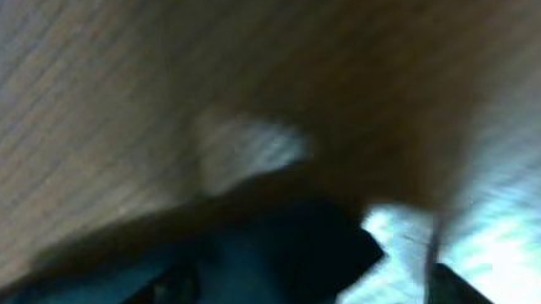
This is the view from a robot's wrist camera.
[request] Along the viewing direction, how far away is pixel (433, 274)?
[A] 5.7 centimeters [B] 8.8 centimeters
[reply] B
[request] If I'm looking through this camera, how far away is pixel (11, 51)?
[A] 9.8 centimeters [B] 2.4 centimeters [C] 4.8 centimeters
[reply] A
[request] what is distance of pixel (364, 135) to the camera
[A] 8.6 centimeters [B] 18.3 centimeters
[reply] A
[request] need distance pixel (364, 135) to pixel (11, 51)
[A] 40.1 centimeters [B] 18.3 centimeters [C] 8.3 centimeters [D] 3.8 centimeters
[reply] C
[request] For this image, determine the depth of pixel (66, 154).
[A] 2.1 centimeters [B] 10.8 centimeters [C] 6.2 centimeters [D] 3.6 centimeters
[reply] B
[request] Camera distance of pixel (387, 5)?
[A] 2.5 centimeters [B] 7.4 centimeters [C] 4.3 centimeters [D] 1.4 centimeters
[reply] B
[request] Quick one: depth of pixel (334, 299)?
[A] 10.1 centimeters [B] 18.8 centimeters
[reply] A
